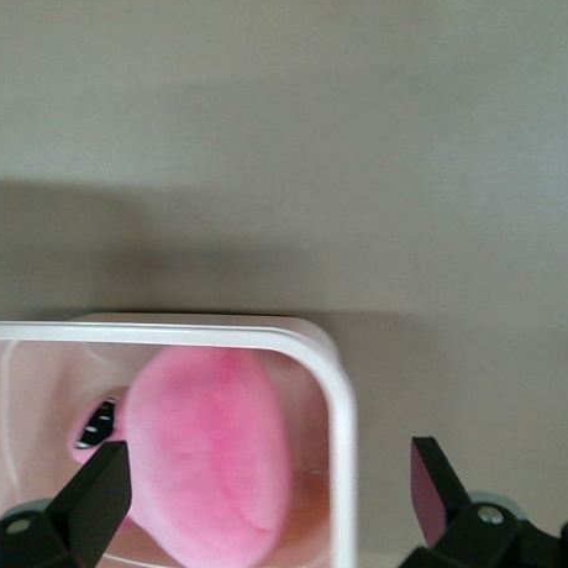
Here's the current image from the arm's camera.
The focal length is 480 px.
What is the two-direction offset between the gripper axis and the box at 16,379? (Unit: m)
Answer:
The alignment correction needed for the box at 16,379 in the tool frame is 0.248 m to the left and 0.068 m down.
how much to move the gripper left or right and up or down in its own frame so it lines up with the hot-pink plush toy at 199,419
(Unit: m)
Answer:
You'd move 0.065 m to the left and 0.072 m down.
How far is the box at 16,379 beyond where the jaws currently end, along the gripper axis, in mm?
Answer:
Around 266 mm to go.
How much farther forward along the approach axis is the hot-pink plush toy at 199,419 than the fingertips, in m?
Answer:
0.189 m along the approach axis.
